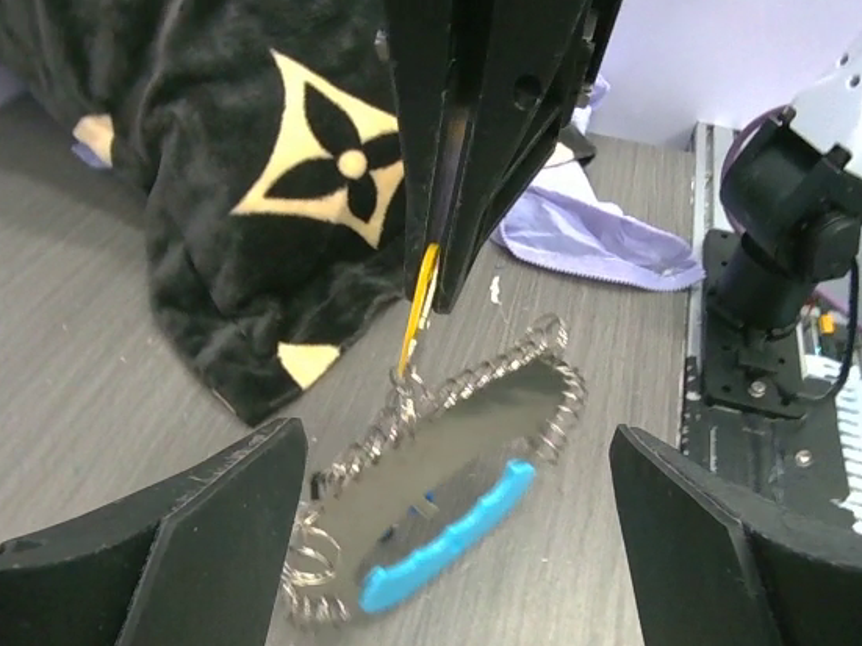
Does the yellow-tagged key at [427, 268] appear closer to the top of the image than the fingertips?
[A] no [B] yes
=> B
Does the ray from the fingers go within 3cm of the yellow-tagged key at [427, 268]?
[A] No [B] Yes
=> B
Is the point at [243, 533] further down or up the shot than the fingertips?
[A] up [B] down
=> B
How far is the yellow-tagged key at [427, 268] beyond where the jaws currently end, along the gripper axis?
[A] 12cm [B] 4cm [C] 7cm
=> C
